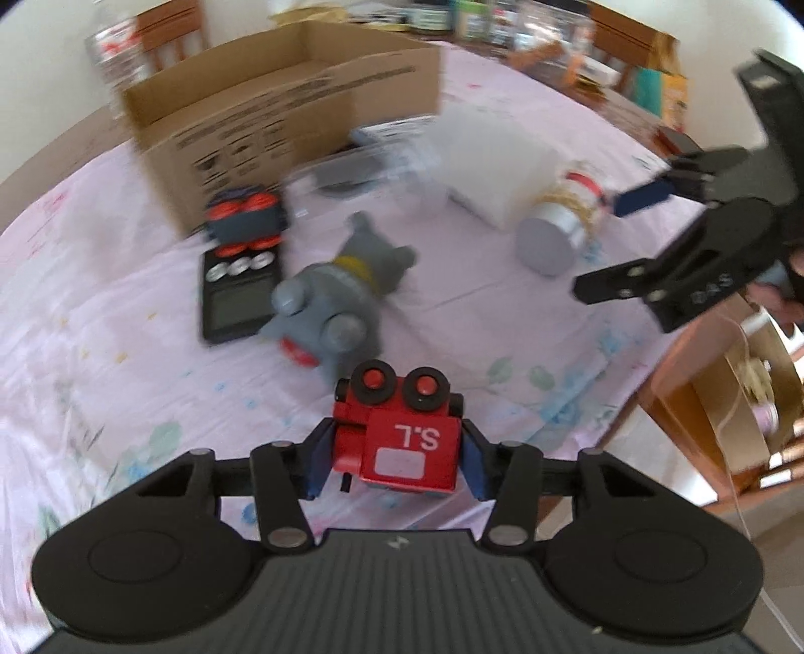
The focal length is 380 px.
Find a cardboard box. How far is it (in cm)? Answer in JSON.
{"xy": [252, 107], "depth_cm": 18.7}
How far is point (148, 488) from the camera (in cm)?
7.0
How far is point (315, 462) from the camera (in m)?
0.11
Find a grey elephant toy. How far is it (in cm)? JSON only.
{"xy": [325, 323], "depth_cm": 15.5}
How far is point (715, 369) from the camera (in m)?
0.52
